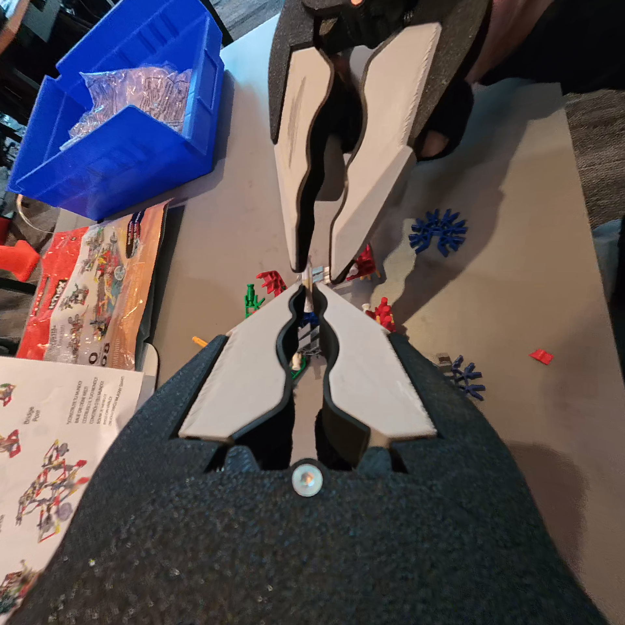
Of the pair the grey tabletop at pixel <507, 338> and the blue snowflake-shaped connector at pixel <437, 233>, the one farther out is the blue snowflake-shaped connector.
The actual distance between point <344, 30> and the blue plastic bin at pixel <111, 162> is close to 32.3 cm.
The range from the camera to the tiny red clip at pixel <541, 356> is 15.3 cm.
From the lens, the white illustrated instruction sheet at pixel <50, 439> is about 15.6 cm away.
